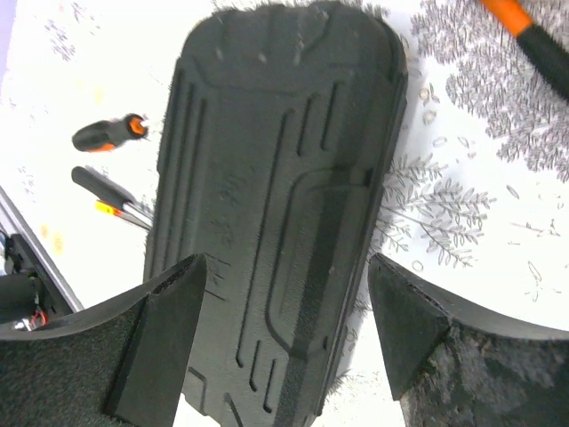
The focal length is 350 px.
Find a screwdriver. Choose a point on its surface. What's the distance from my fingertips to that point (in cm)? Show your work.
Where the fingertips would meet: at (286, 261), depth ≈ 14.9 cm
Screwdriver: at (105, 135), depth ≈ 33.4 cm
Ahead = object depth - fingertip depth = 33.4 - 14.9 = 18.5 cm
Right of the fingertips ≈ -17.6 cm
Down from the fingertips ≈ -9.8 cm
Total distance = sqrt(ahead^2 + right^2 + down^2) = sqrt(18.5^2 + (-17.6)^2 + (-9.8)^2) = 27.4 cm
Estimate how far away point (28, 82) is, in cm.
47.6
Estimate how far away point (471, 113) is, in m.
0.187
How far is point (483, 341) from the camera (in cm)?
6.1
